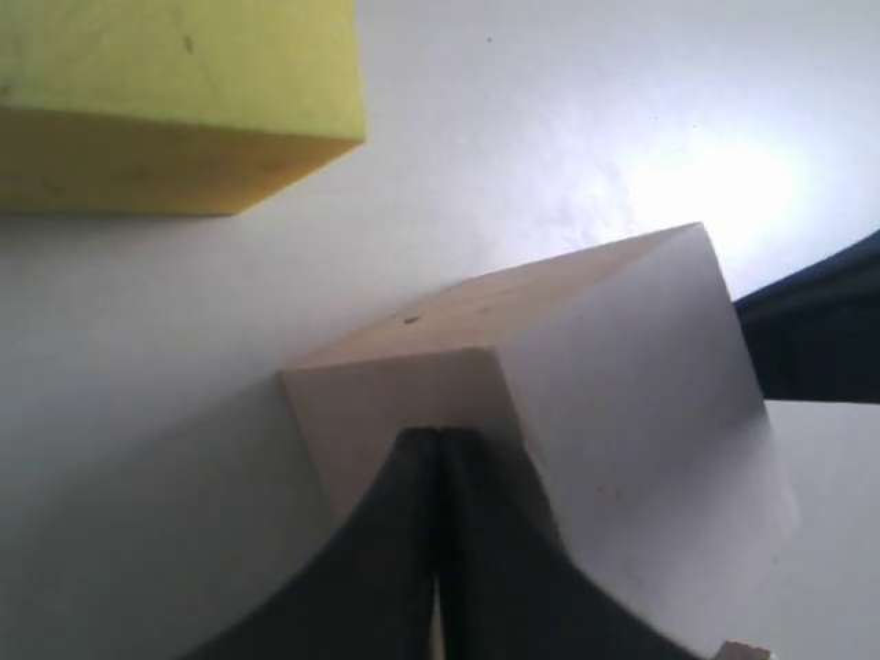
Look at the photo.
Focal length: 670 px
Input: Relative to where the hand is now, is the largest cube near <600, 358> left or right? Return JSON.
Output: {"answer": "right"}
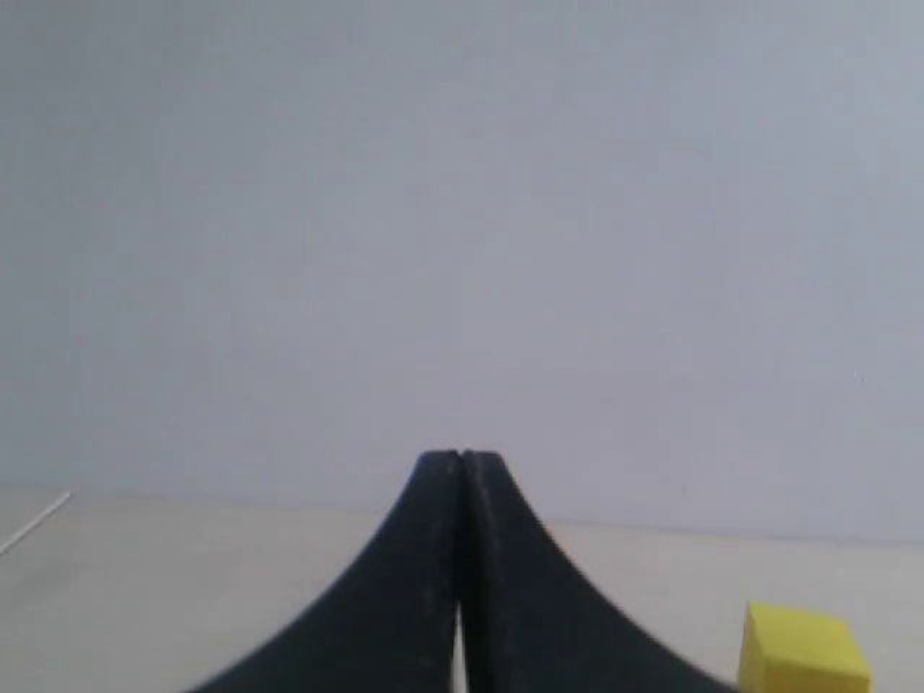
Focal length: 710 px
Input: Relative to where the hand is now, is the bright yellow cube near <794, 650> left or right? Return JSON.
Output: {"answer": "right"}
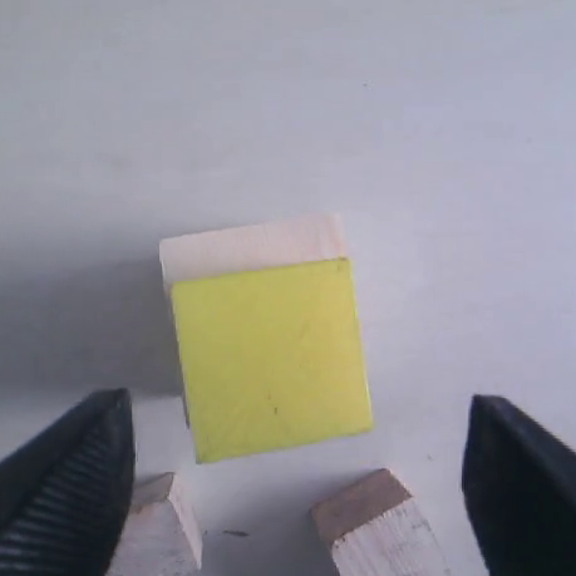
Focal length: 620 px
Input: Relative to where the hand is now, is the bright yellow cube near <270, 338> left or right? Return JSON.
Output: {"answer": "left"}
